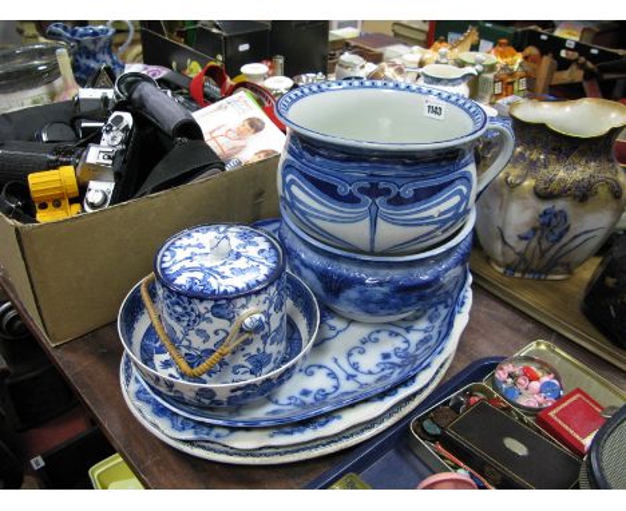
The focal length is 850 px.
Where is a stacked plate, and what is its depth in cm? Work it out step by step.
Location: (315, 395)
Edges: (130, 408), (454, 352)
Span in pixels = sqrt((454 - 130)^2 + (408 - 352)^2) = 329 px
Actual span: about 35.0 cm
Distance = focal length * actual span / span in pixels = 850 * 35.0 / 329 = 90.4 cm
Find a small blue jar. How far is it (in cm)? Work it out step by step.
Location: (224, 297)
Edges: (197, 226), (253, 377)
Span in pixels = sqrt((253 - 197)^2 + (377 - 226)^2) = 161 px
Actual span: about 16.1 cm
Distance = focal length * actual span / span in pixels = 850 * 16.1 / 161 = 85.0 cm
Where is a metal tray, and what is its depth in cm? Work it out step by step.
Location: (395, 443)
Edges: (308, 488), (503, 357)
Span in pixels = sqrt((503 - 308)^2 + (488 - 357)^2) = 235 px
Actual span: about 24.7 cm
Distance = focal length * actual span / span in pixels = 850 * 24.7 / 235 = 89.3 cm
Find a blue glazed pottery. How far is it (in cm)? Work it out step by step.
Location: (323, 369)
Edges: (143, 380), (456, 343)
Span in pixels = sqrt((456 - 143)^2 + (380 - 343)^2) = 315 px
Actual span: about 34.8 cm
Distance = focal length * actual span / span in pixels = 850 * 34.8 / 315 = 93.9 cm
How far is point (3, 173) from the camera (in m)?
1.041
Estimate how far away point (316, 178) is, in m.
0.896
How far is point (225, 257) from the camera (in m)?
0.855
